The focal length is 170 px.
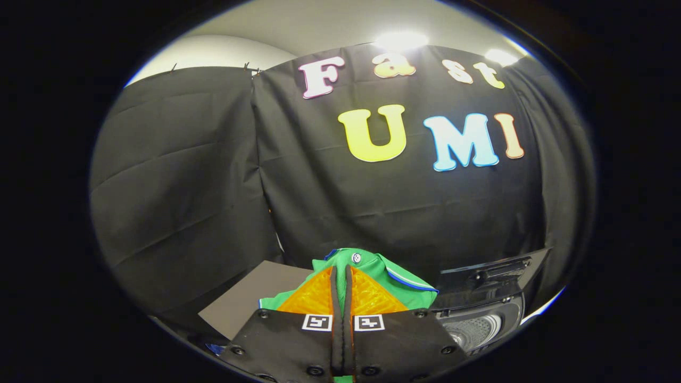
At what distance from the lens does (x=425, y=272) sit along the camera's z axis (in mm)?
884

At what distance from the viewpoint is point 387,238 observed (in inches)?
34.73

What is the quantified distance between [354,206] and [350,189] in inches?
3.84

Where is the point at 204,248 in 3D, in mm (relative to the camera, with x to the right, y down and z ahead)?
(-610, 244, 538)

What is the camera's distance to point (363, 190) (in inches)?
33.68

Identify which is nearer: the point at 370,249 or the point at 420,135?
the point at 420,135

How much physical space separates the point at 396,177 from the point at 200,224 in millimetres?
931

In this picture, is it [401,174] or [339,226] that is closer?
[401,174]

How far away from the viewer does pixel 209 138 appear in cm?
57.8

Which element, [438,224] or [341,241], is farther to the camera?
[341,241]

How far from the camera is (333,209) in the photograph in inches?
35.77

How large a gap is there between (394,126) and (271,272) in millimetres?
852

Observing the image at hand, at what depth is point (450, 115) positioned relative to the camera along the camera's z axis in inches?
26.02

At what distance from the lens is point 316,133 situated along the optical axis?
81.9cm

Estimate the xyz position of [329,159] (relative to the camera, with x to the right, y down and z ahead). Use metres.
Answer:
(-0.078, -0.223, 0.844)

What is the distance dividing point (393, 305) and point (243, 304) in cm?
34.8

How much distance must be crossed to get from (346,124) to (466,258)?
3.629 feet

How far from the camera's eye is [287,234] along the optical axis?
91.0 cm

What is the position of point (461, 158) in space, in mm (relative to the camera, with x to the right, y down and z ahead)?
(571, -226, 697)

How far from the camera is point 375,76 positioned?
71.5cm

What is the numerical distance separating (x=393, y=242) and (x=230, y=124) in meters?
1.119
